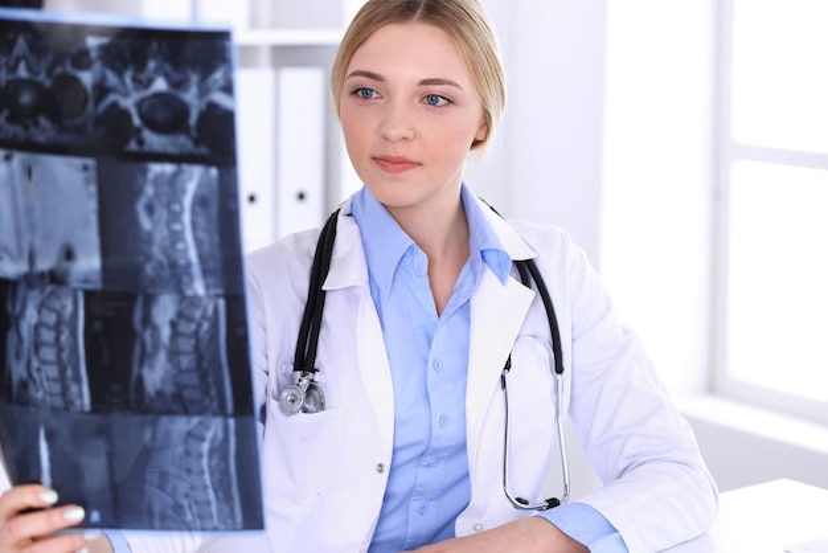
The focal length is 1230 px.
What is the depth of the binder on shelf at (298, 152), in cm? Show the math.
Endpoints: (301, 68), (299, 230)
Physical span ~ 33.2 cm
Apparent span = sqrt((301 - 299)**2 + (230 - 68)**2) = 162 px
Depth = focal length * physical span / apparent span = 1230 * 33.2 / 162 = 252.1 cm
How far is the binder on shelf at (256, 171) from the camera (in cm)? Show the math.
Endpoints: (256, 68), (256, 248)
Physical span ~ 36.0 cm
Apparent span = 248 - 68 = 180 px
Depth = focal length * physical span / apparent span = 1230 * 36.0 / 180 = 246.0 cm
